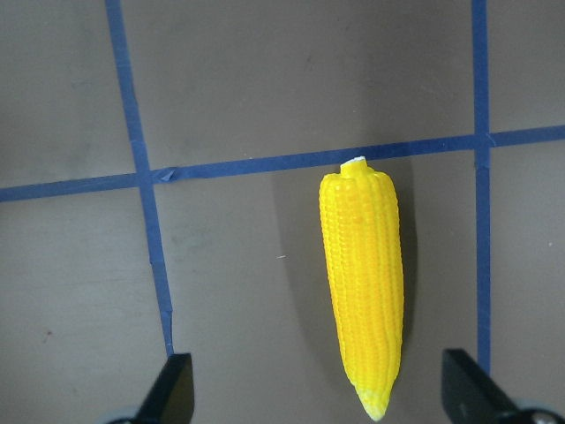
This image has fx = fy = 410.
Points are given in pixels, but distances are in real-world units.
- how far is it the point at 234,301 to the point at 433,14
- 24.2 cm
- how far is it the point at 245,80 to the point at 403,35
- 10.8 cm
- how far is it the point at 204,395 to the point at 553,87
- 34.0 cm
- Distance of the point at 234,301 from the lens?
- 31.0 cm
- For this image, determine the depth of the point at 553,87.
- 27.6 cm
